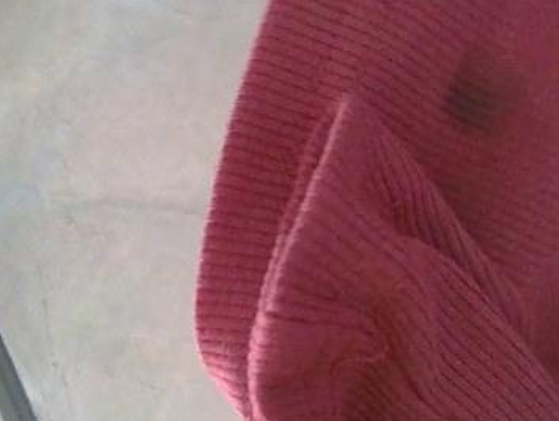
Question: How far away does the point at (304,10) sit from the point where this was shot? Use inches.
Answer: around 3.6 inches

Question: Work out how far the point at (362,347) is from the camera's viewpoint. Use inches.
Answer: around 3.4 inches

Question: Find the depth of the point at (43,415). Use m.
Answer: around 0.280 metres

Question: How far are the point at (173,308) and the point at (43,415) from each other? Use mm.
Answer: around 92 millimetres

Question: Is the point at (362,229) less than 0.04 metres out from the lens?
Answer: nope

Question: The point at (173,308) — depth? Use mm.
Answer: around 249 millimetres

